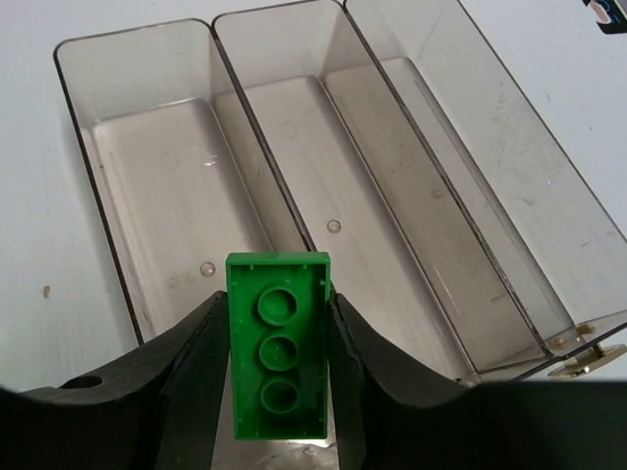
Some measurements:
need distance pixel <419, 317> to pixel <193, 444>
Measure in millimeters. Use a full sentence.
distance from pixel <419, 317> to pixel <193, 444> is roughly 184 mm

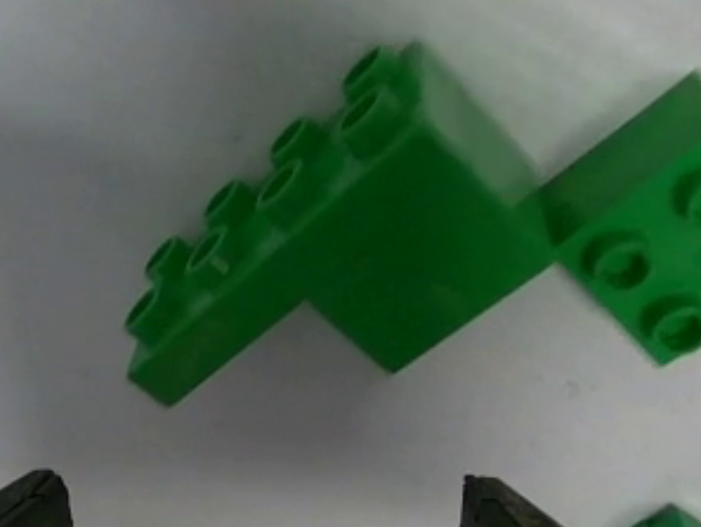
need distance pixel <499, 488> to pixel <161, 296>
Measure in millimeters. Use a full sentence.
distance from pixel <499, 488> to pixel <161, 296> is roughly 60 mm

